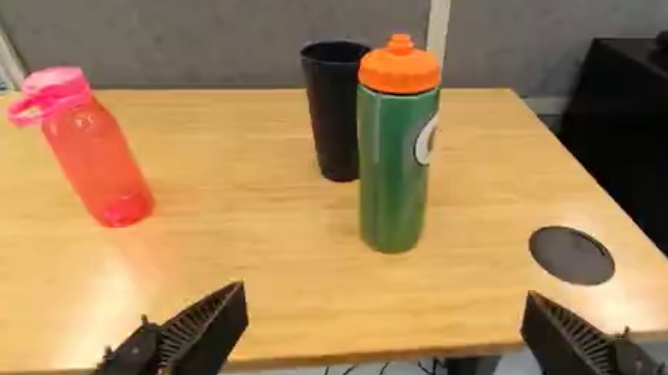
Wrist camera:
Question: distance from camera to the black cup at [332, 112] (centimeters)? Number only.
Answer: 42.5

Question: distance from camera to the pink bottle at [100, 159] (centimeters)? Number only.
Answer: 36.1

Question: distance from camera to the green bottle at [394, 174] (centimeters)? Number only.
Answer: 32.8

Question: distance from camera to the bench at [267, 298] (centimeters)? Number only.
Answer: 34.5

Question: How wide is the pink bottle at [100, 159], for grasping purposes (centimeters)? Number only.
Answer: 7.1

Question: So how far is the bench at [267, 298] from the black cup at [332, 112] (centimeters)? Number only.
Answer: 22.5

